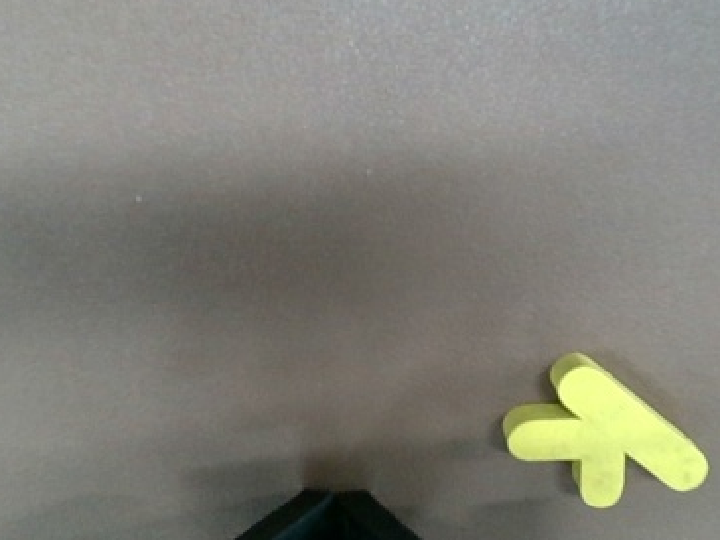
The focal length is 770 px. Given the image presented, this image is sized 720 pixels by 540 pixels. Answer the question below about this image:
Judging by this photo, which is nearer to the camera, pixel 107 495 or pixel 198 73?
pixel 198 73

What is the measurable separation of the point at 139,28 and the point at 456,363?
0.081 meters

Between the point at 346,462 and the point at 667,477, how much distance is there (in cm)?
5.9

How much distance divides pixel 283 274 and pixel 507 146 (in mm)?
46

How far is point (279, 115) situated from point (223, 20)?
0.018 m

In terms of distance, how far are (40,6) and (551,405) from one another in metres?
0.113

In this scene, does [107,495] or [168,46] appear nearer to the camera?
[168,46]

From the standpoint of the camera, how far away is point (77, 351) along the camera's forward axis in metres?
0.143

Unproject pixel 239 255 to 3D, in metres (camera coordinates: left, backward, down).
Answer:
(0.021, -0.137, -0.003)

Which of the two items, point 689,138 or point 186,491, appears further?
point 186,491

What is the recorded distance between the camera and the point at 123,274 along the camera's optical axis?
13.9 cm

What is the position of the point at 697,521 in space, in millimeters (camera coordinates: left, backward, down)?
(-66, -147, 49)

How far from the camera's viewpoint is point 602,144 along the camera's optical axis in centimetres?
13.0

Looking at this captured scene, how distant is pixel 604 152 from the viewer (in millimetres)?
130

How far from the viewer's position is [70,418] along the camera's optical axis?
0.147 m

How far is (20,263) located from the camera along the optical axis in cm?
13.9

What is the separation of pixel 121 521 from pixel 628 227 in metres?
0.111

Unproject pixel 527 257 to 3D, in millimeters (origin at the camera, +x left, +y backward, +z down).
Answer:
(-30, -135, -2)

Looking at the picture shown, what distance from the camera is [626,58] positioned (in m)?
0.126

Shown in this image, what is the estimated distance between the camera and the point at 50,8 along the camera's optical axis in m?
0.128

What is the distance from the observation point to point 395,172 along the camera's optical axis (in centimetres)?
13.2
